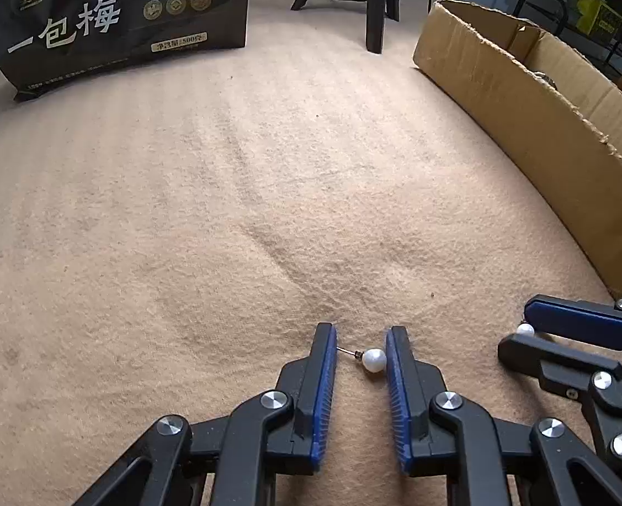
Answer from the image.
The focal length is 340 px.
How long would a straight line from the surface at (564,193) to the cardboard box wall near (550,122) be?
4.3cm.

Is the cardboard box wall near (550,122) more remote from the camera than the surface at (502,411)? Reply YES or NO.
YES.

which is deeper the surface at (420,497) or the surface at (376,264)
The surface at (376,264).

